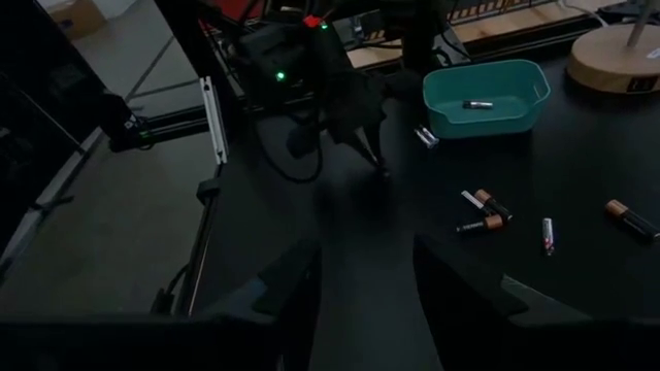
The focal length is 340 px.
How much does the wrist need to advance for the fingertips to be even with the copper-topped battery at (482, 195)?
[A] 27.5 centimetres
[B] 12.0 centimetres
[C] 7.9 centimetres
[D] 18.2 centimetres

[A]

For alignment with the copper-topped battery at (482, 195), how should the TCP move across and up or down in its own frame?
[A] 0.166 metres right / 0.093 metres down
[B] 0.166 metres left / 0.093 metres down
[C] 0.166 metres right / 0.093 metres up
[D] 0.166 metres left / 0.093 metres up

[A]

